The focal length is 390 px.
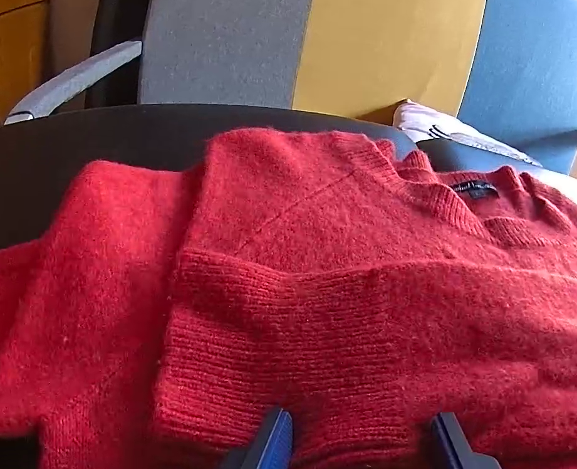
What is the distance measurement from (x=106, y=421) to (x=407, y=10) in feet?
2.91

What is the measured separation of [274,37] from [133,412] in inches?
32.41

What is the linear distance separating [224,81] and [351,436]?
2.773ft

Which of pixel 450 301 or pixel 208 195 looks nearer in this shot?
pixel 450 301

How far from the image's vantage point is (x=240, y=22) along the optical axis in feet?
2.51

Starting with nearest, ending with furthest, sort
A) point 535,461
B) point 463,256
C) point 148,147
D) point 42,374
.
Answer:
point 535,461
point 42,374
point 463,256
point 148,147

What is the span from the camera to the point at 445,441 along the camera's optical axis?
85 mm

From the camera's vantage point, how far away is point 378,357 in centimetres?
12.6

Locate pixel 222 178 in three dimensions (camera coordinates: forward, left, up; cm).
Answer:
(21.5, 3.8, 3.2)

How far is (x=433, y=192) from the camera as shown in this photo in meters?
0.23

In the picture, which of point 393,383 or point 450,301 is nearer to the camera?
point 393,383

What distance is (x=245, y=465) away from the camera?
81mm

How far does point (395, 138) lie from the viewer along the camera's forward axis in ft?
1.16

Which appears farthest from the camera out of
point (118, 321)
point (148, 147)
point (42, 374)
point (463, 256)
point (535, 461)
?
point (148, 147)

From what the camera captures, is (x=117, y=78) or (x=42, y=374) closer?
(x=42, y=374)

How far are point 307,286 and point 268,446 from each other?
0.07 meters

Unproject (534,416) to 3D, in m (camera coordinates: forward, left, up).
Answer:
(0.105, -0.086, -0.062)

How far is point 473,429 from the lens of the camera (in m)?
0.11

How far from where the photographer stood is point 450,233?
0.20 metres

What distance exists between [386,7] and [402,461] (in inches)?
34.12

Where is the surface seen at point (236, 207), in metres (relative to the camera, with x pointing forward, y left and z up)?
(0.197, 0.027, 0.014)

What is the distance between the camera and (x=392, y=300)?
0.457 feet

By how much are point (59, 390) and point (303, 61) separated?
0.81 metres
